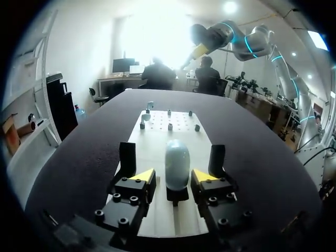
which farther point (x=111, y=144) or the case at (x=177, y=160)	Point (x=111, y=144).
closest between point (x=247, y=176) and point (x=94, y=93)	Point (x=247, y=176).
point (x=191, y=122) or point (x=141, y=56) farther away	Point (x=141, y=56).
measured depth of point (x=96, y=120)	25.7 cm.
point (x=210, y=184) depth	7.3 cm.
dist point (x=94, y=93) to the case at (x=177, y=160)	185.1 cm.
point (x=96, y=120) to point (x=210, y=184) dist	31.1 cm.
